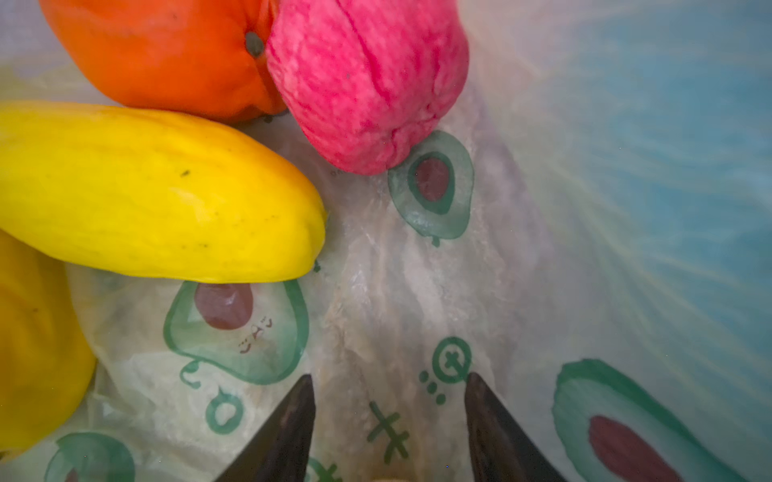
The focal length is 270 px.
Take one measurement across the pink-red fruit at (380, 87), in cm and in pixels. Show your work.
True size: about 6.2 cm
Edge pixels: (277, 87), (463, 87)
Size in the image = 463 - 277 = 186 px
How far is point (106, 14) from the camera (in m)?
0.081
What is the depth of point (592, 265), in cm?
11.7
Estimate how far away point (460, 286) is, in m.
0.118
